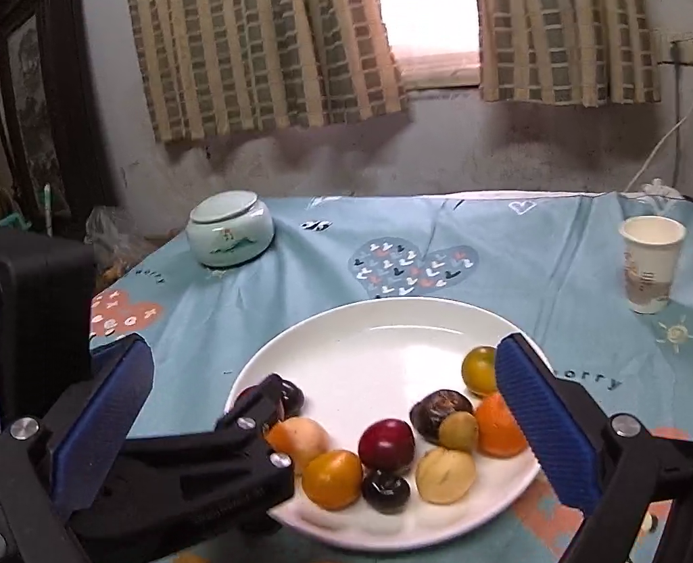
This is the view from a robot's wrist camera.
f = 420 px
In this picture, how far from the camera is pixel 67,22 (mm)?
Approximately 1106 millimeters.
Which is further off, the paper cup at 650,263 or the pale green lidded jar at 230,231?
The pale green lidded jar.
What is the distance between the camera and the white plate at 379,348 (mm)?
Approximately 397 millimeters.
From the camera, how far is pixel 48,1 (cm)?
Approximately 99 centimeters.
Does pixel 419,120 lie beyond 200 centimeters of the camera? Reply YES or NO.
NO.
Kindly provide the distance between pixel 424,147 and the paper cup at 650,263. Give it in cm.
Approximately 87 centimeters.
